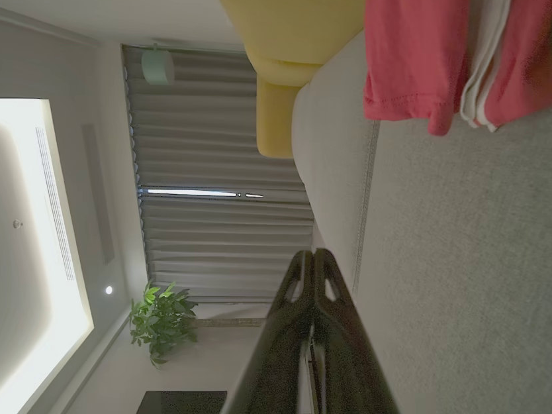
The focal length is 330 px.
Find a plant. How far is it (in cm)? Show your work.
Position in the image: (160, 314)
Edge pixels: (132, 339), (188, 300)
Apparent span = √((188 − 132)² + (339 − 300)²) = 68 px
Actual span ≈ 72.8 cm
Depth = focal length × actual span ÷ apparent span = 330 × 72.8 ÷ 68 = 353.3 cm
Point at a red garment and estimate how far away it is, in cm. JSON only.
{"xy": [416, 4], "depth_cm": 18.2}
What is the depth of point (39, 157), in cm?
261.0
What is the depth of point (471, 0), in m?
0.149
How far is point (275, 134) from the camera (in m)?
2.754
